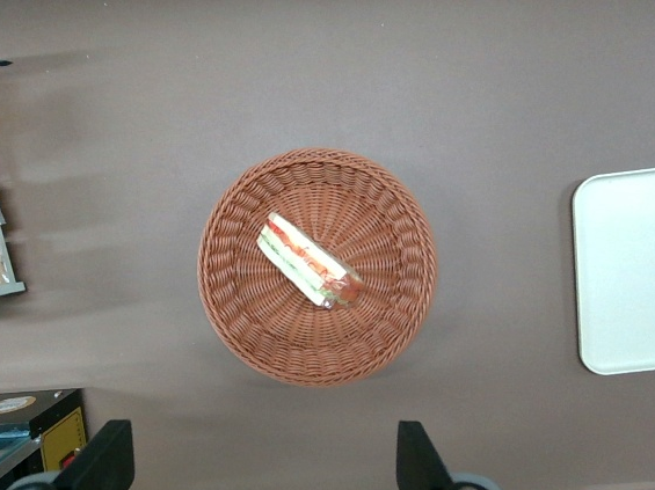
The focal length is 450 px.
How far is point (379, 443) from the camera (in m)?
0.632
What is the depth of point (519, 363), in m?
0.611
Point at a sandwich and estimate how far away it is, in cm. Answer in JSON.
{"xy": [308, 262], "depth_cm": 50.6}
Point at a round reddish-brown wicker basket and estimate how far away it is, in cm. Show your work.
Pixel: (252, 330)
Endpoints: (197, 267), (436, 267)
Size in the image = 436 − 197 = 239 px
Real size ≈ 29.3 cm
Depth = focal length × real size ÷ size in the image = 450 × 29.3 ÷ 239 = 55.2 cm
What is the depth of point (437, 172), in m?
0.586
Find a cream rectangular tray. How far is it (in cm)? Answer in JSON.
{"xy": [624, 271], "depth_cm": 58.8}
